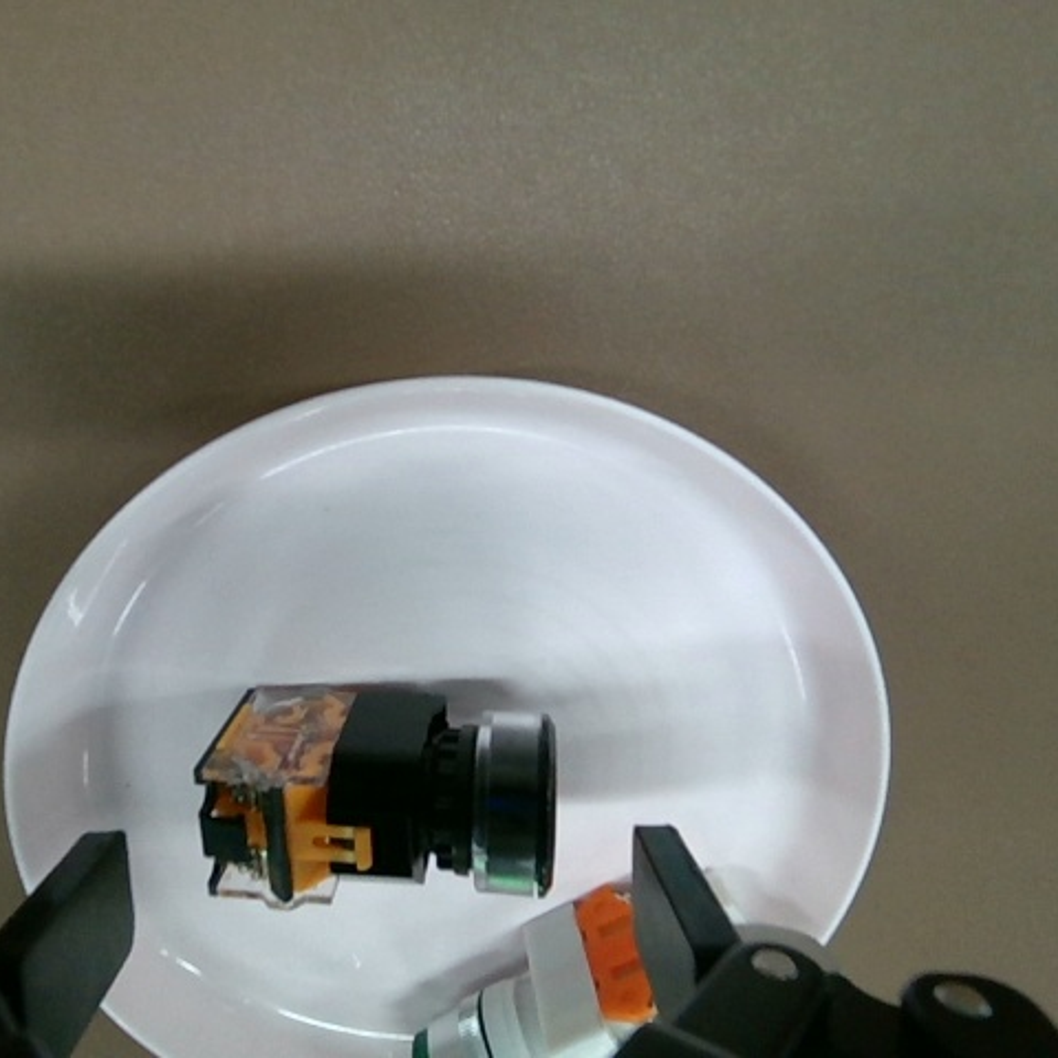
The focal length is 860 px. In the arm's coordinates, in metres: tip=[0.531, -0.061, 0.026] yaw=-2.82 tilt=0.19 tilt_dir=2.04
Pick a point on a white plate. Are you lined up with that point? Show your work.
White plate: at (499, 541)
Where the gripper would land: (380, 842)
Offset right in the picture: about 0.025 m
Offset up in the picture: about 0.051 m
Picture right, in the arm's axes = (cos(yaw), sin(yaw)) = (cos(-2.82), sin(-2.82)) = (-0.949, -0.316)
Picture up, in the arm's axes = (-sin(yaw), cos(yaw)) = (0.316, -0.949)
Move = offset right * picture right + offset up * picture up = 0.025 * (-0.949, -0.316) + 0.051 * (0.316, -0.949) = (-0.008, -0.056) m
Goal = tip + move = (0.531, -0.061) + (-0.008, -0.056) = (0.523, -0.117) m
Distance to move = sqrt((-0.008)^2 + (-0.056)^2) = 0.057 m
Lined up (within 0.02 m)? 0.057 >= 0.02, so no
